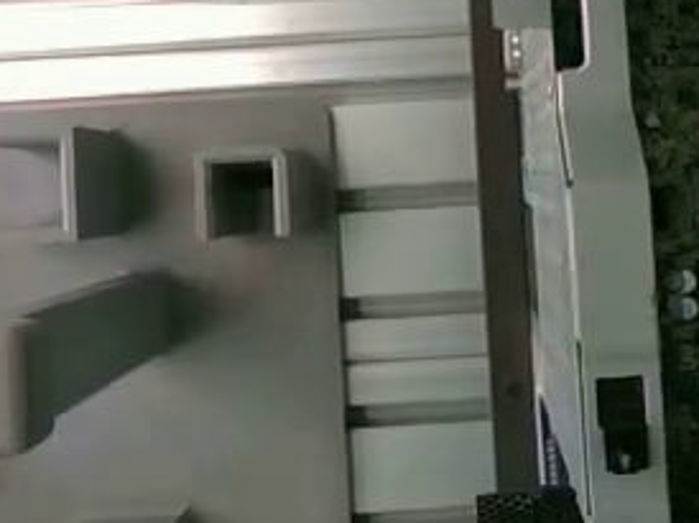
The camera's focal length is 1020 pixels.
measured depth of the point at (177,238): 38.1 cm
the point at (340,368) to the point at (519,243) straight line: 8.1 cm
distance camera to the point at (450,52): 36.9 cm
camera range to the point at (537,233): 30.3 cm
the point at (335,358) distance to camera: 38.0 cm
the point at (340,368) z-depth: 38.0 cm
